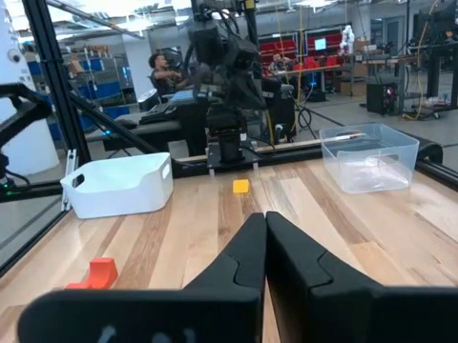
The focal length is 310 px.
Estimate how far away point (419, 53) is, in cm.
433.2
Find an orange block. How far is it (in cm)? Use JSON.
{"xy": [102, 267], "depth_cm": 39.4}
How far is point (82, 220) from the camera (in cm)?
59.4
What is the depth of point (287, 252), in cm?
7.4
